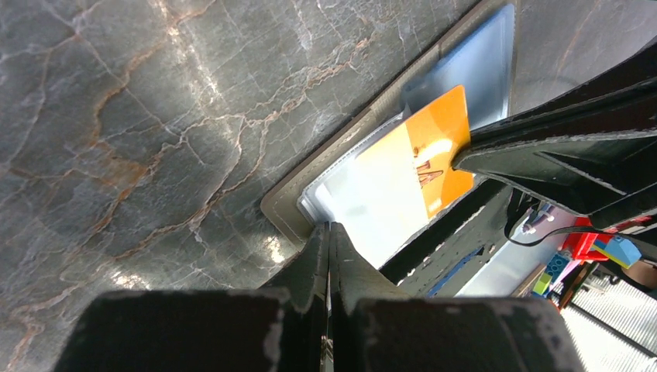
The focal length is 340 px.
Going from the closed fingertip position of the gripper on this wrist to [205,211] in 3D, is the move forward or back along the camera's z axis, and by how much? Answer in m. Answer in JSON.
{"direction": "back", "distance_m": 0.039}

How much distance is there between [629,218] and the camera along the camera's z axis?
0.527 ft

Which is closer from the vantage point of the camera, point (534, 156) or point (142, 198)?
point (142, 198)

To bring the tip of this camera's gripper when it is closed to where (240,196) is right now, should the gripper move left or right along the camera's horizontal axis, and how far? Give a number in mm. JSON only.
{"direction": "left", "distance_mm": 31}

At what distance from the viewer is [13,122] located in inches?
2.75

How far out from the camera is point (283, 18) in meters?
0.097

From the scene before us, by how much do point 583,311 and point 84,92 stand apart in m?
4.040

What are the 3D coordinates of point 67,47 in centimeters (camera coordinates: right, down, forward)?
(-5.6, -2.9, 7.0)

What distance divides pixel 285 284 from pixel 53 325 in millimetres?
72

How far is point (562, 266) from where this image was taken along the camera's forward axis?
72.6 centimetres

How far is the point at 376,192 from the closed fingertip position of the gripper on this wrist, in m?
0.028

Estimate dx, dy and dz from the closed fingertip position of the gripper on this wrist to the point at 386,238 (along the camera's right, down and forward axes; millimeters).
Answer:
(31, 9, 31)

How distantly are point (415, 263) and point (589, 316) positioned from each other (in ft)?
12.590

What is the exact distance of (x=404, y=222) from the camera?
0.182 m

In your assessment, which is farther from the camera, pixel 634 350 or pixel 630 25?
pixel 634 350

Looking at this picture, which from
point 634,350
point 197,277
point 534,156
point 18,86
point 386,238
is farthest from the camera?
point 634,350

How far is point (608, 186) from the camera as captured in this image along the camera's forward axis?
0.519ft

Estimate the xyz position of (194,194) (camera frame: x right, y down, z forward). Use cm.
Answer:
(-4.4, 0.2, 10.5)

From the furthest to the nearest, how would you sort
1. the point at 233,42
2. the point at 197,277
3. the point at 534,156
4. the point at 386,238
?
the point at 386,238
the point at 534,156
the point at 197,277
the point at 233,42

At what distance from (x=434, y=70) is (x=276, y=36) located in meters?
0.080

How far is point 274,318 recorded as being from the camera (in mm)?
32

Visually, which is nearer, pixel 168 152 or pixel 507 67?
pixel 168 152

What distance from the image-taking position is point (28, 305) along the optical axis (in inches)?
3.50

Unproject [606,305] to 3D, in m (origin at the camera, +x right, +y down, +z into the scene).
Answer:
(2.496, 1.084, 3.047)

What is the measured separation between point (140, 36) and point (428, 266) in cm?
24.5

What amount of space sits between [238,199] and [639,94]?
16.5cm

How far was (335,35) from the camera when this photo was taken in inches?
4.37
